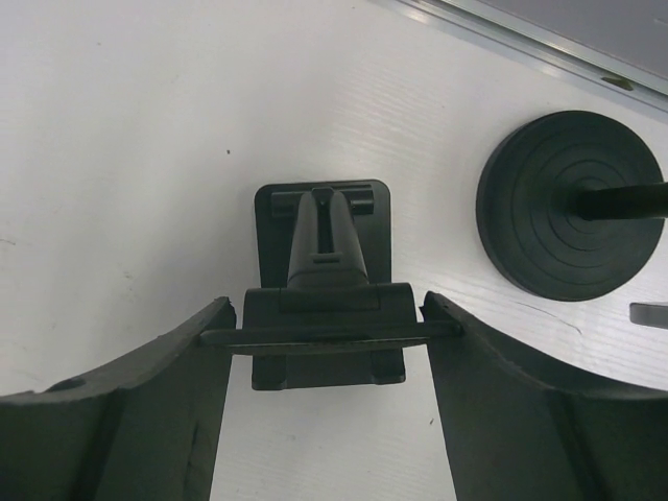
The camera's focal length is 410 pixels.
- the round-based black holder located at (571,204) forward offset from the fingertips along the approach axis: 0.088 meters
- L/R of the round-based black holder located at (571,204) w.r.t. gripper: Right
